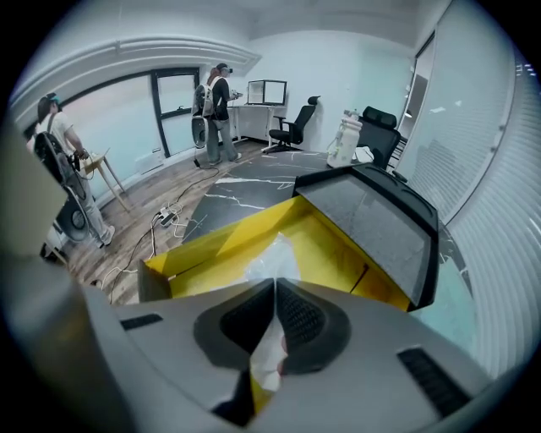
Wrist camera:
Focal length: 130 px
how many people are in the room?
I can see two people, both over on the left side.
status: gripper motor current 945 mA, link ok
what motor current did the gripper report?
945 mA
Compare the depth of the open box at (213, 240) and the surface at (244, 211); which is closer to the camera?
the open box at (213, 240)
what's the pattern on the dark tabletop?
It has a marble-like look, with pale veins running across the dark surface.
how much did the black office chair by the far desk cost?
Can't tell the chair's price from the photo.
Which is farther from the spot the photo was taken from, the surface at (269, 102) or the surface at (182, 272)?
the surface at (269, 102)
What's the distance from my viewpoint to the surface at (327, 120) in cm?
185.0 centimetres
